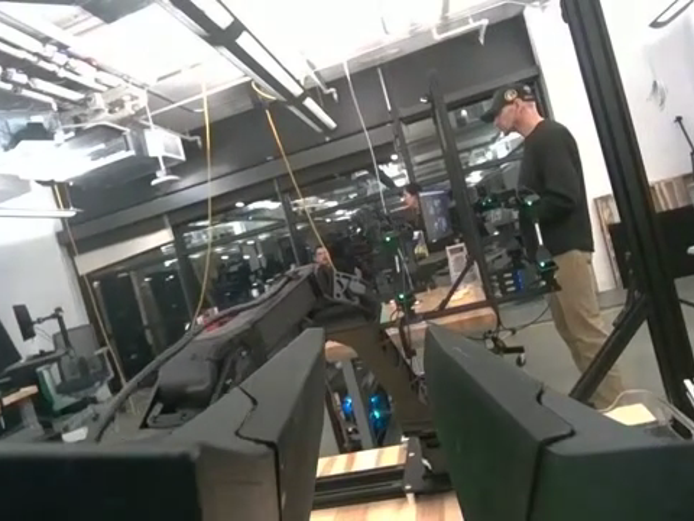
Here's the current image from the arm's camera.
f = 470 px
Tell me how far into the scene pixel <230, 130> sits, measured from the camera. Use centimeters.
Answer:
499.0 cm
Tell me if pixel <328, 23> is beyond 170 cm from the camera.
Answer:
yes
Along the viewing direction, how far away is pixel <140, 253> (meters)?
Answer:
5.079 m
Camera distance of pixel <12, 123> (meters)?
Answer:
3.709 m
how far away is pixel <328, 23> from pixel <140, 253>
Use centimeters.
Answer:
309.4 cm
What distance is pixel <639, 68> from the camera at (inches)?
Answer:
165.0 in
